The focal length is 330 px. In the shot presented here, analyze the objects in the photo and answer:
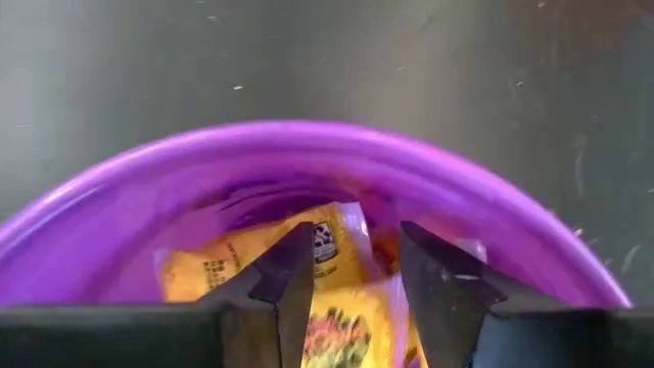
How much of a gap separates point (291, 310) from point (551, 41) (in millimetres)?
195

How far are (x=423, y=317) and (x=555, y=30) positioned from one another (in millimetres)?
174

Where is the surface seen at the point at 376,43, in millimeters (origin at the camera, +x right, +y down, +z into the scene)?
(26, -72, 173)

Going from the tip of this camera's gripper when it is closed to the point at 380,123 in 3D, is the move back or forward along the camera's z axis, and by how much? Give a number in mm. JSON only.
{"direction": "forward", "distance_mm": 65}

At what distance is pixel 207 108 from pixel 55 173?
85 mm

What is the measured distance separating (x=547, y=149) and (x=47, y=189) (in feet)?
0.86

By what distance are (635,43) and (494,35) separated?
7.6cm

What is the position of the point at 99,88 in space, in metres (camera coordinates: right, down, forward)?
(-0.117, -0.048, 0.170)

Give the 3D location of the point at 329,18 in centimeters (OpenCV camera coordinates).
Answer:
(0.2, -8.5, 17.2)

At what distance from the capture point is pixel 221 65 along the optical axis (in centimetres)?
17.1

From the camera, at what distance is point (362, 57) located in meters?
0.17

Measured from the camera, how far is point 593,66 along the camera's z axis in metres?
0.18

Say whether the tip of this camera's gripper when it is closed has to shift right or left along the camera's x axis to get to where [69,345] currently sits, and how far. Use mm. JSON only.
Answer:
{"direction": "left", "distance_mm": 38}

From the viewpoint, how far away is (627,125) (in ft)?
0.58

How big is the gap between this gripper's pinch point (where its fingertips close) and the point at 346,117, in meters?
0.08

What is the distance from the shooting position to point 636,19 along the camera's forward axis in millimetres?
176

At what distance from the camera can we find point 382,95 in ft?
0.57

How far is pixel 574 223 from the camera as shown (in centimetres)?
17.7

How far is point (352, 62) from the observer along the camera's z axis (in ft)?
0.57

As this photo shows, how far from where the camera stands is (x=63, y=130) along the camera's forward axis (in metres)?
0.17

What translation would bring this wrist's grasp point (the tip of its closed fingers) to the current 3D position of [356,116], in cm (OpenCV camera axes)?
(0.5, -5.3, 6.4)

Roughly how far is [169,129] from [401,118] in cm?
12.1
